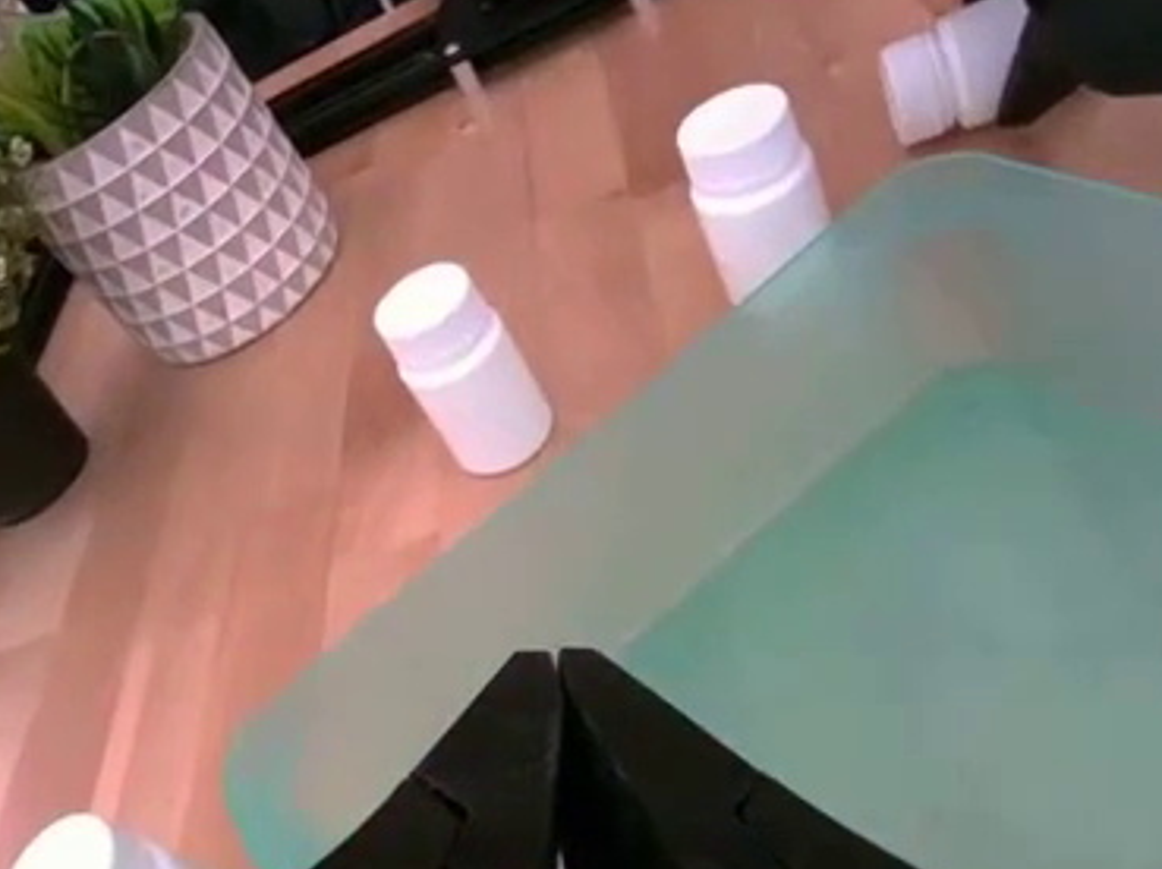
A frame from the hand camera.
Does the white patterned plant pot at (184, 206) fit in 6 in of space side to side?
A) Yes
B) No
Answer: A)
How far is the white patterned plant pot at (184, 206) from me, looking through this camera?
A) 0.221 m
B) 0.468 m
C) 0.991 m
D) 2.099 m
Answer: B)
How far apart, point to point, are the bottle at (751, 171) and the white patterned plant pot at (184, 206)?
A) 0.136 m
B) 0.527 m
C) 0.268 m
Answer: C)
